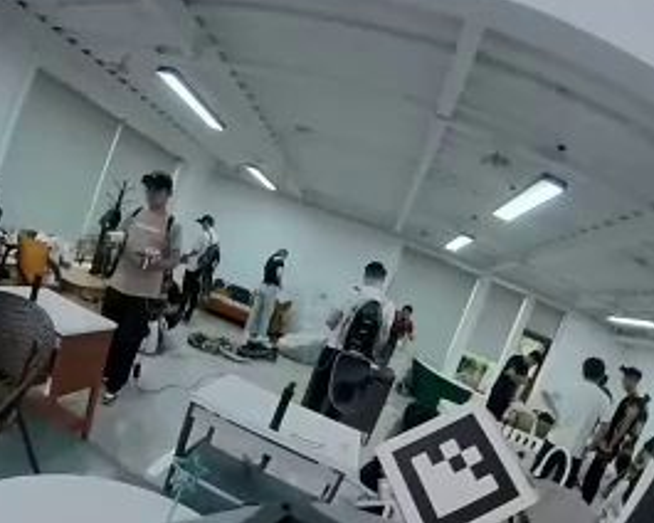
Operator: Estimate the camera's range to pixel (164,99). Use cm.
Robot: About 447.2 centimeters from the camera.
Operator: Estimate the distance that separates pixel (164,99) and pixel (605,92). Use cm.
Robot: That's roughly 463.8 centimeters.
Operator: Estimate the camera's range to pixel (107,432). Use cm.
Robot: 195.7 centimeters from the camera.
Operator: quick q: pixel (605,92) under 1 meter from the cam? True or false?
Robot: False
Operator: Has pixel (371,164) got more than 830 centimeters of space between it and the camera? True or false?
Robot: False
